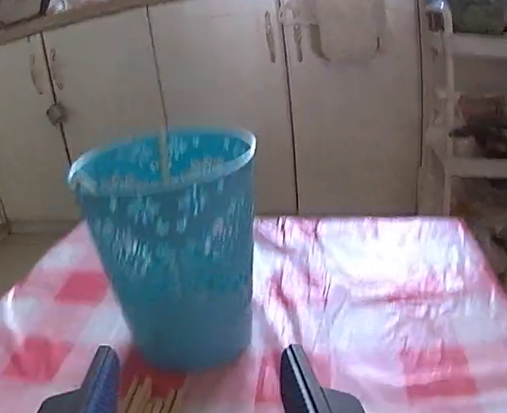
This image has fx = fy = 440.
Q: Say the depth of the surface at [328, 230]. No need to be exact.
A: 51 centimeters
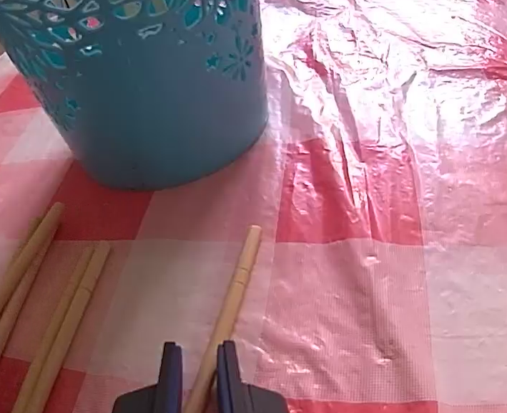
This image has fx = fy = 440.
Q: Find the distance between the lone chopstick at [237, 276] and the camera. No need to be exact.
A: 15 centimeters
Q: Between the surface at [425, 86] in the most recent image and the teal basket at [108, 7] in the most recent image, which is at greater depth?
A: the surface at [425, 86] in the most recent image
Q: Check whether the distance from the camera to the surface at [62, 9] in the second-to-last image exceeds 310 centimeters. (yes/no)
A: no
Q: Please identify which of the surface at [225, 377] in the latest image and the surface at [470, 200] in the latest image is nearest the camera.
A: the surface at [225, 377] in the latest image
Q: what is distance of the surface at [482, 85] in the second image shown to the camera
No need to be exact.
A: 21 centimeters
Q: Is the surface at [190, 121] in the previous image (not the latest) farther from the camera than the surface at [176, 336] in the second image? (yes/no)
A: yes
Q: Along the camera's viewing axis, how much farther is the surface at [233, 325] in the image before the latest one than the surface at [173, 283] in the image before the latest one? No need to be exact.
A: 4 centimeters
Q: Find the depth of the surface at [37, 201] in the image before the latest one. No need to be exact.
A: 148 centimeters
